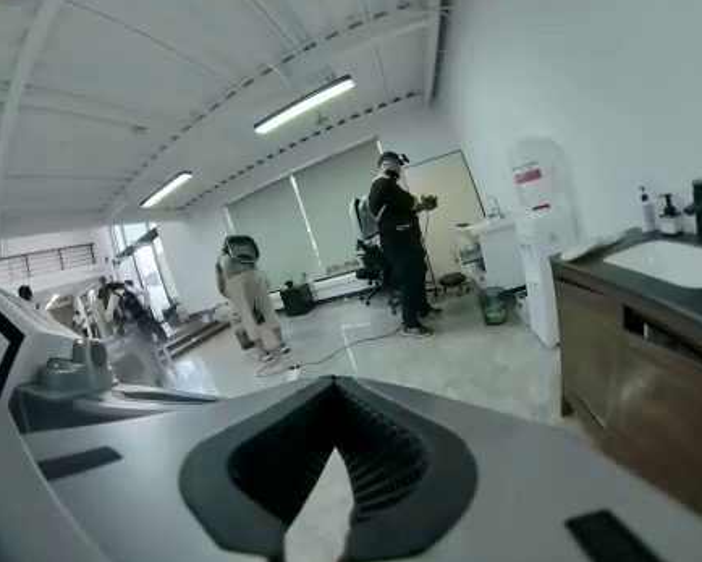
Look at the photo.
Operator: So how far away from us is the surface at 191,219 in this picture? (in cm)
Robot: 473.3 cm
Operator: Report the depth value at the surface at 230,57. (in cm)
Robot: 150.7 cm
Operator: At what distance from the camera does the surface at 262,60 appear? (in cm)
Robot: 171.4 cm
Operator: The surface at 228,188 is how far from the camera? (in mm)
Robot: 4396 mm
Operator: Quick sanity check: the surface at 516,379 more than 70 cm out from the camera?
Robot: Yes
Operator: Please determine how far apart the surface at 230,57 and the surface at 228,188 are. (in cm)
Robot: 322.7 cm
